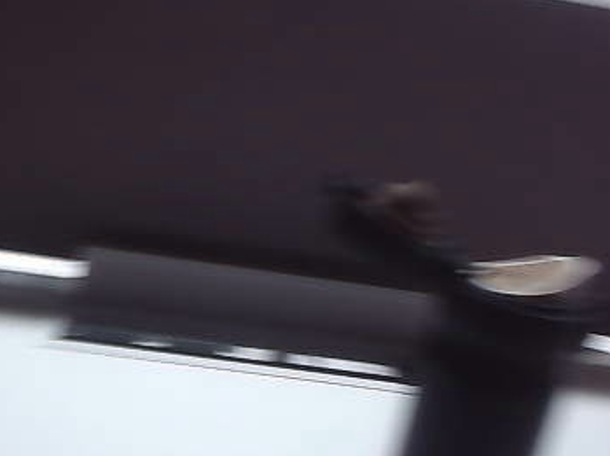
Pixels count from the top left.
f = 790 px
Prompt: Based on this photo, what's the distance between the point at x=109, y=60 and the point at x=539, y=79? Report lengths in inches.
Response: Around 15.6 in.

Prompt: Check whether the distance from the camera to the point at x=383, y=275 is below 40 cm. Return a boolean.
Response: false

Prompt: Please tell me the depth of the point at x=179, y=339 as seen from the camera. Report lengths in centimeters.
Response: The depth is 69.9 cm.

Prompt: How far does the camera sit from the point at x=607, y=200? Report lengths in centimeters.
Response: I'd estimate 80.5 cm.

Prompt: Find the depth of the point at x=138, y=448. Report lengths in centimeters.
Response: I'd say 52.6 cm.

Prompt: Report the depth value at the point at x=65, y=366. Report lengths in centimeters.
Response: The point at x=65, y=366 sits about 61.2 cm away.

